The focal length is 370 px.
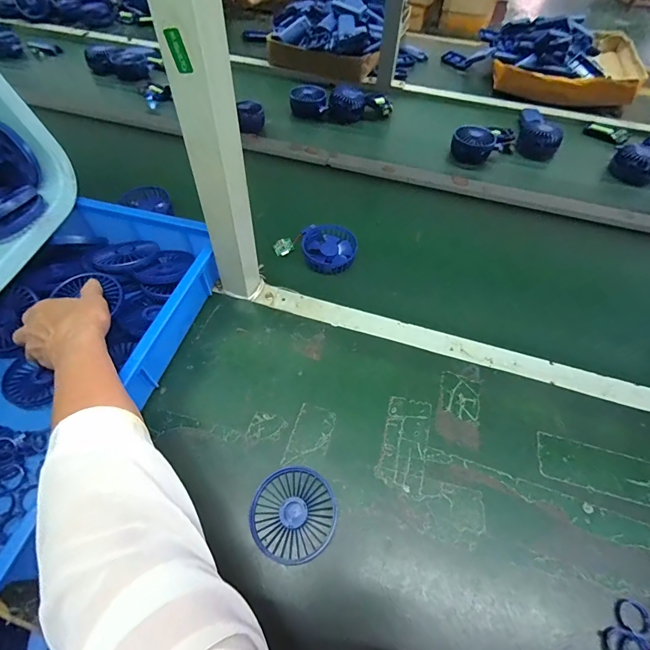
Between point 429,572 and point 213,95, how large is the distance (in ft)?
1.589

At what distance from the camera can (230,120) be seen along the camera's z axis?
358mm

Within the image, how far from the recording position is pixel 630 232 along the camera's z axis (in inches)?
26.79

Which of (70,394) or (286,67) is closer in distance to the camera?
(70,394)

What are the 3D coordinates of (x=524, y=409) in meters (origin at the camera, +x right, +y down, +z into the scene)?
(0.243, 0.103, 0.454)

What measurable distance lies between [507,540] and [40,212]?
2.239 feet

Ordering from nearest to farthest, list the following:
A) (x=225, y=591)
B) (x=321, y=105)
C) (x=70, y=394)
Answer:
(x=225, y=591)
(x=70, y=394)
(x=321, y=105)

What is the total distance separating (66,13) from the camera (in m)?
1.163

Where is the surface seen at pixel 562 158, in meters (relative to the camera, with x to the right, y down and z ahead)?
(0.518, -0.362, 0.812)

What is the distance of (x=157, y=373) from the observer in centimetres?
44.7

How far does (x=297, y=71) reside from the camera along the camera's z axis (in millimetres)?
1016

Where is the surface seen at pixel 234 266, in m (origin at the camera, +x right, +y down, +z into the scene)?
(-0.117, -0.076, 0.483)

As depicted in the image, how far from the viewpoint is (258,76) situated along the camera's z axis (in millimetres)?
998

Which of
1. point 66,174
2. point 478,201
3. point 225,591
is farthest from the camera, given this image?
point 478,201

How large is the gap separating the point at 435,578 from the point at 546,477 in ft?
0.544

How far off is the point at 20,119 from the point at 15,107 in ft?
0.040

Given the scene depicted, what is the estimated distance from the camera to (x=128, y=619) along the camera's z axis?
18.1 centimetres

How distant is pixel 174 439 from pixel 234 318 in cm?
17.6

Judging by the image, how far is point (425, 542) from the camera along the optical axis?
37.7 cm

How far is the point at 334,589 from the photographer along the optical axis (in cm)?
35.4

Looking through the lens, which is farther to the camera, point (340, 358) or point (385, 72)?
point (385, 72)

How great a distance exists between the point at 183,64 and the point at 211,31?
0.034 metres

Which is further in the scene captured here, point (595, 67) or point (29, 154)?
point (595, 67)
